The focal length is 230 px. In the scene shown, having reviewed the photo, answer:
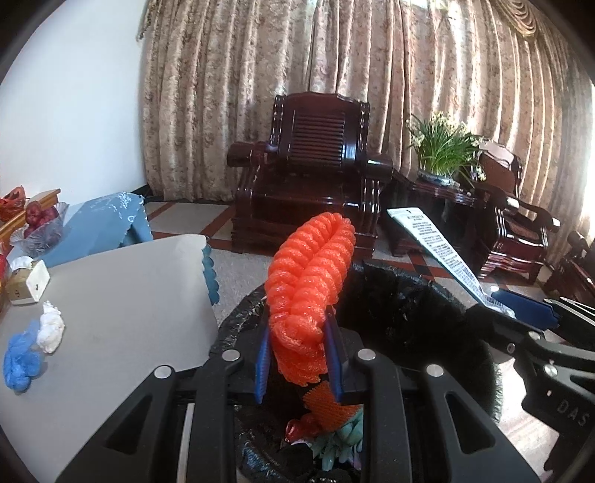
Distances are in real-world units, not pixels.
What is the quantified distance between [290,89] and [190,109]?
2.937ft

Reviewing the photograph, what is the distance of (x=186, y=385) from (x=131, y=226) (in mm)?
1000

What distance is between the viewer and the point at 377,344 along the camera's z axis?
13.58 inches

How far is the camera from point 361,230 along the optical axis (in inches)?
43.90

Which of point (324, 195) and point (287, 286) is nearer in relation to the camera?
point (287, 286)

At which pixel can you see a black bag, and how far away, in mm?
(409, 308), 310 mm

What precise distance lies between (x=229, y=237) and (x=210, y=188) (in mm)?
777

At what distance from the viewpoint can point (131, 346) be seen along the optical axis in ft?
0.689

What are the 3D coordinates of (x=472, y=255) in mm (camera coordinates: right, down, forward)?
(1221, 14, 1254)

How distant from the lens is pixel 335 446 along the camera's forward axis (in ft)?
0.905

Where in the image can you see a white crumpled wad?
(51, 328)

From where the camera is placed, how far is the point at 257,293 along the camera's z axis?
0.893 ft

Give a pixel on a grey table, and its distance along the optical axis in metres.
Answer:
(123,297), 0.276 metres

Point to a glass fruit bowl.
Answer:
[41, 229]

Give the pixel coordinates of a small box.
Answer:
(27, 284)

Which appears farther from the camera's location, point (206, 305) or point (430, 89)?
point (430, 89)

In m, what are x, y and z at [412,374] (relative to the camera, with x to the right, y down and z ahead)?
(0.041, 0.044, 0.066)

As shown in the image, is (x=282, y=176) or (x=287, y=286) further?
(x=282, y=176)

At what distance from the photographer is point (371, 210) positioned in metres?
1.065

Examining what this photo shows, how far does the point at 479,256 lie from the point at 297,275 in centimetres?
161.9

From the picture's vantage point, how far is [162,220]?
165.9 centimetres

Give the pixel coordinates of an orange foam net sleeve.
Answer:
(310, 282)

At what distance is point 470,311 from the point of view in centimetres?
10.0
